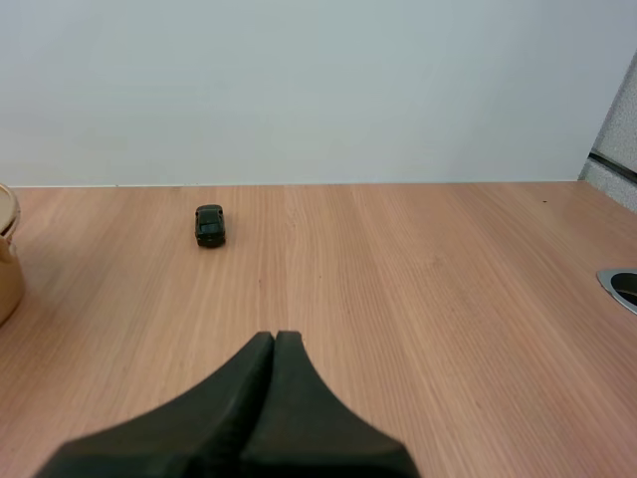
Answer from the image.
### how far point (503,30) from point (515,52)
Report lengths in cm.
3.0 cm

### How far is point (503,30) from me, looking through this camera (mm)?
415 mm

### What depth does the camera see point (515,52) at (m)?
0.430 m

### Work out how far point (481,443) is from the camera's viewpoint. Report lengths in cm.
22.4 cm

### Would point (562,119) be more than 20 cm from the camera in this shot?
yes

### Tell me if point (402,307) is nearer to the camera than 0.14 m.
no

